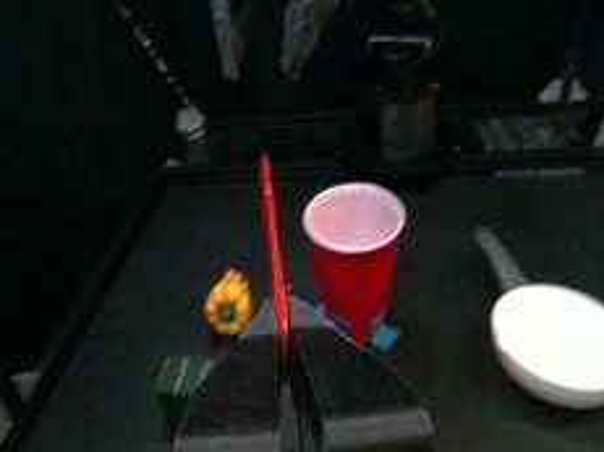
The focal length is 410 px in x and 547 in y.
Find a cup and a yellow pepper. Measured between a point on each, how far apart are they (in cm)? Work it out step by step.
Cup: at (354, 231), depth ≈ 45.2 cm
Yellow pepper: at (228, 304), depth ≈ 45.8 cm
Offset in the image plane ≈ 15.1 cm
Depth offset = 45.8 - 45.2 = 0.6 cm
Distance = √(offset in the image plane² + depth offset²) = √(15.1² + 0.6²) = 15.1 cm
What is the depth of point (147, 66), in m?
0.716
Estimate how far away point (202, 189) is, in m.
0.711
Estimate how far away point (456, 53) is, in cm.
76.9
